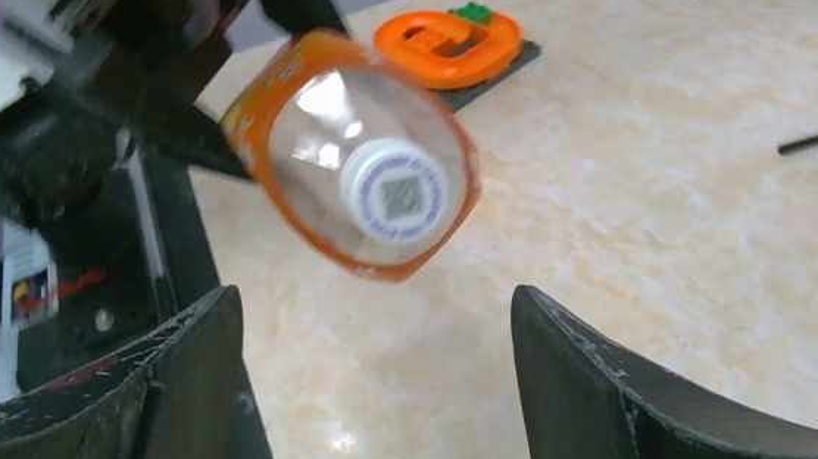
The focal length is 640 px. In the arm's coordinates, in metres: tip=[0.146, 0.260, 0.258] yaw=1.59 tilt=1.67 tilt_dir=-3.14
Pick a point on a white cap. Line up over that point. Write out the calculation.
White cap: pixel (395, 189)
Where the gripper would land: below the picture
Error right in the picture ≈ 0.004 m
Error up in the picture ≈ 0.040 m
Picture right, in the arm's axes = (cos(yaw), sin(yaw)) = (cos(1.59), sin(1.59)) = (-0.019, 1.000)
Picture up, in the arm's axes = (-sin(yaw), cos(yaw)) = (-1.000, -0.019)
Move = error right * picture right + error up * picture up = 0.004 * (-0.019, 1.000) + 0.040 * (-1.000, -0.019) = (-0.040, 0.003) m
Target = tip + move = (0.146, 0.260) + (-0.040, 0.003) = (0.106, 0.263) m
Distance to move = sqrt((-0.040)^2 + 0.003^2) = 0.040 m
Lined up before moving (within 0.02 m)? 0.040 >= 0.02, so no
